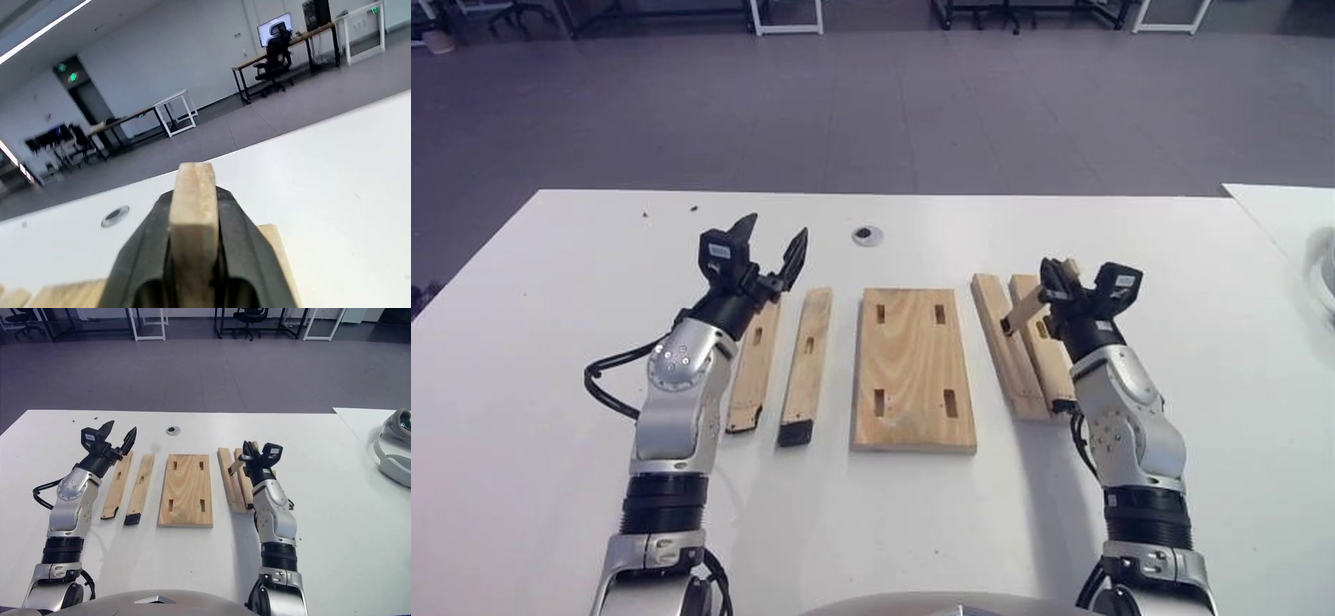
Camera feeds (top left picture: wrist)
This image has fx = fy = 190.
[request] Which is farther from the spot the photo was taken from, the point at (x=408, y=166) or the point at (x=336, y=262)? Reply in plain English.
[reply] Between the point at (x=408, y=166) and the point at (x=336, y=262), the one lying at greater depth is the point at (x=408, y=166).
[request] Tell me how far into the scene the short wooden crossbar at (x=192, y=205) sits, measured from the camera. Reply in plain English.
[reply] The short wooden crossbar at (x=192, y=205) is at a depth of 65 millimetres.
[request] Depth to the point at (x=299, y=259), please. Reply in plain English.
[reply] From where the picture was taken, the point at (x=299, y=259) is about 167 millimetres away.
